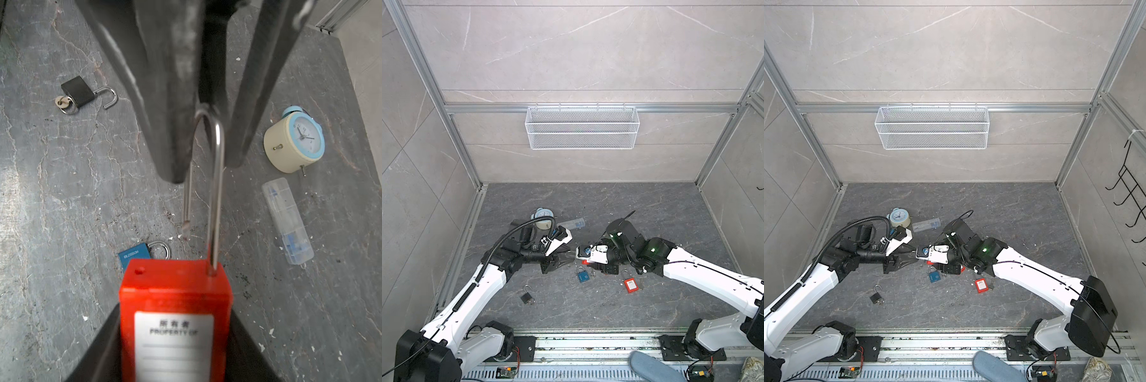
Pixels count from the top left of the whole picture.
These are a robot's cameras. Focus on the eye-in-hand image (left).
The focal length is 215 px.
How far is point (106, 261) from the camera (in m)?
0.255
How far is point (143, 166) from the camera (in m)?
0.299
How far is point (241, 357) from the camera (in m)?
0.064
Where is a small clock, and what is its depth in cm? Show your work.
Location: (293, 141)
Opposite edges: (274, 124), (314, 162)
Size in pixels = √((314 - 274)² + (162 - 124)²) = 55 px
Actual size ≈ 8.3 cm
Depth = focal length · actual size / size in pixels = 215 · 8.3 / 55 = 32.4 cm
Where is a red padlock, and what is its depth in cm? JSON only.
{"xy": [175, 298], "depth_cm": 7.2}
